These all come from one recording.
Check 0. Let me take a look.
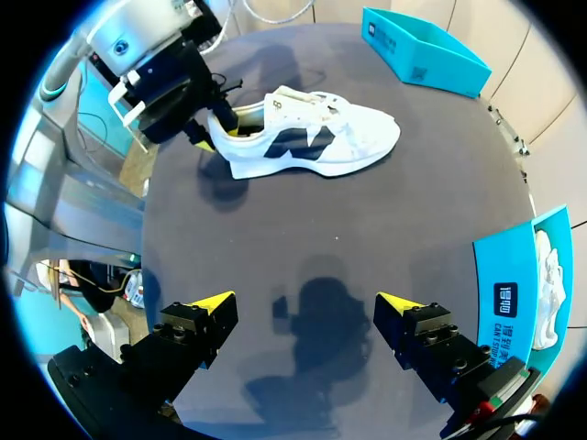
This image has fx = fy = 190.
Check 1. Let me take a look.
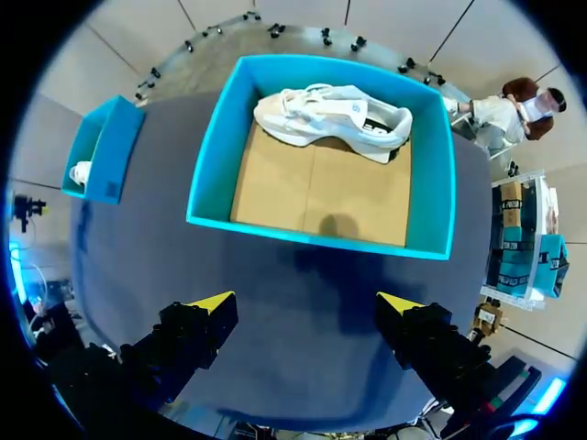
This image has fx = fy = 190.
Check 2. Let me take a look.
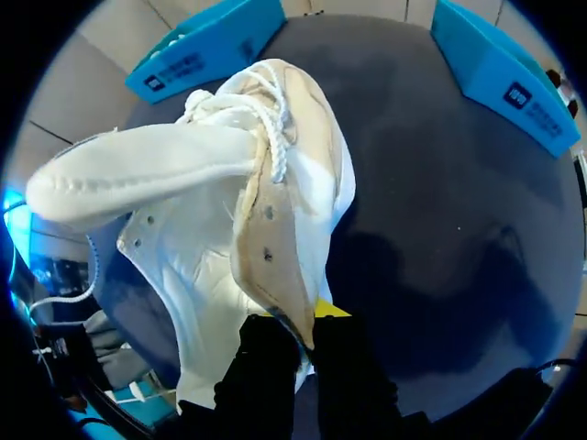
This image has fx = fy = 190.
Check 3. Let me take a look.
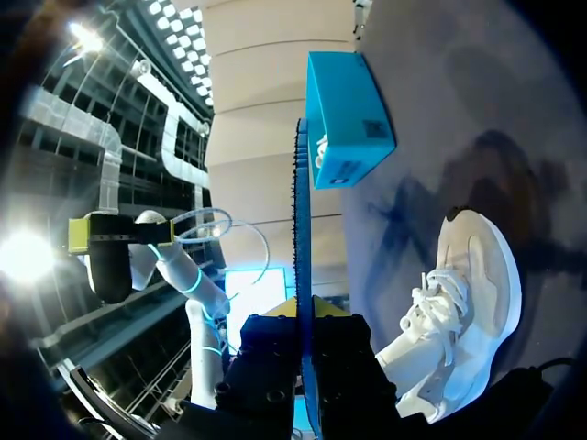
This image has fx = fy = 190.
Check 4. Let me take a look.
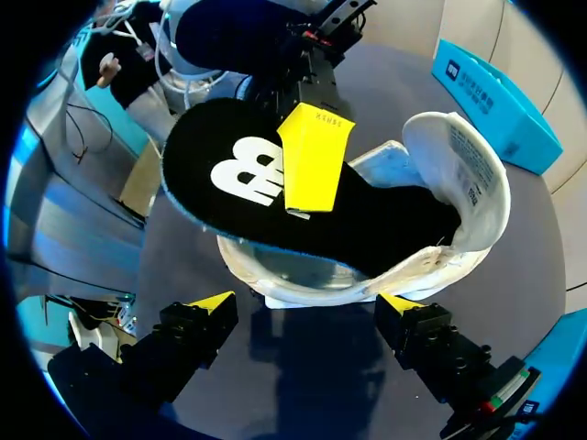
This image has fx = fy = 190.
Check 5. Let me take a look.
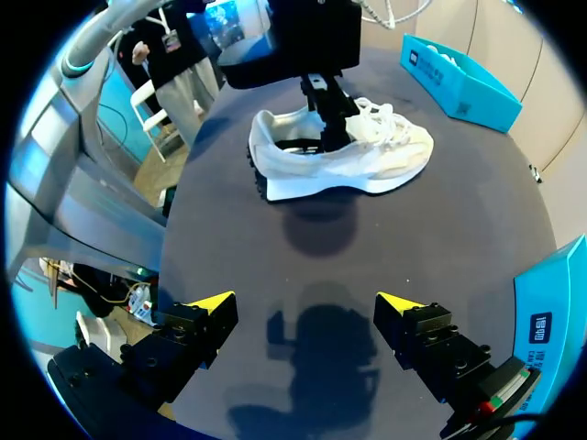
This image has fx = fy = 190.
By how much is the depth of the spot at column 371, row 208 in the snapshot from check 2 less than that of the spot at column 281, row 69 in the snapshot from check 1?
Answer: 61 millimeters
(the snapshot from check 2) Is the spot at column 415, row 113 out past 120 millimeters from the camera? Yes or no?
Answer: yes
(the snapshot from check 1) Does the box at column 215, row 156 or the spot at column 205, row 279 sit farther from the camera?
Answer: the spot at column 205, row 279
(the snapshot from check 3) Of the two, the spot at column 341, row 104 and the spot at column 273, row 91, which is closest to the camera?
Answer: the spot at column 341, row 104
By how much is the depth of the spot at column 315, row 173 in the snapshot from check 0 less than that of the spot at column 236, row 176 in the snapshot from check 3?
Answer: 1509 millimeters
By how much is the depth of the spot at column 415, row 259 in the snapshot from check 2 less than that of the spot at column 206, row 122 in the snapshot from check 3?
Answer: 5496 millimeters
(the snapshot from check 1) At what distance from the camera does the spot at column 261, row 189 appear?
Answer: 360 millimeters
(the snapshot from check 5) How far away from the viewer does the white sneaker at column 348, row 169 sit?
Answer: 229 millimeters
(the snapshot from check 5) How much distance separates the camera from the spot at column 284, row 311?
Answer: 228 millimeters
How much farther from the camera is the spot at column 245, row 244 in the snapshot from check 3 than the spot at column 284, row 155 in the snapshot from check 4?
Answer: 1943 millimeters
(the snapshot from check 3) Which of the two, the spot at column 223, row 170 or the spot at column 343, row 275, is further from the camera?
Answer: the spot at column 343, row 275
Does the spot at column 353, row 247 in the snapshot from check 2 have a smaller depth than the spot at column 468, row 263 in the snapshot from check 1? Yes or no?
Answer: yes
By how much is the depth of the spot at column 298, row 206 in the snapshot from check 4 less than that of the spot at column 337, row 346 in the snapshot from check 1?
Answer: 282 millimeters
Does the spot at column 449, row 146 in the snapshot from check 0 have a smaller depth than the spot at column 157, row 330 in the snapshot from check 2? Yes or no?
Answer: no
